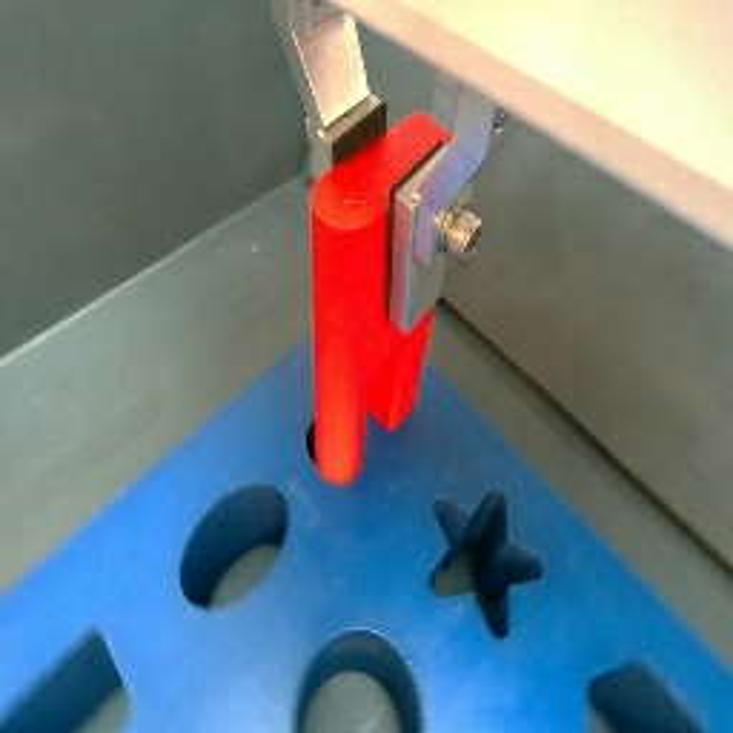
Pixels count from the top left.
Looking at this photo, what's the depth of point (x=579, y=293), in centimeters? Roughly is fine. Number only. 26
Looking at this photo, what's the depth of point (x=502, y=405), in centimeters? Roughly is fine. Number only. 28
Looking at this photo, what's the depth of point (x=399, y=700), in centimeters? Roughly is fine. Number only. 18
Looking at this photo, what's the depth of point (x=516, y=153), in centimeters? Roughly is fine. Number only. 28
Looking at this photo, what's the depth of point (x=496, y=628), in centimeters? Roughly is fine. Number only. 17
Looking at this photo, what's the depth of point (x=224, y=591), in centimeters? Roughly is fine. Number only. 21
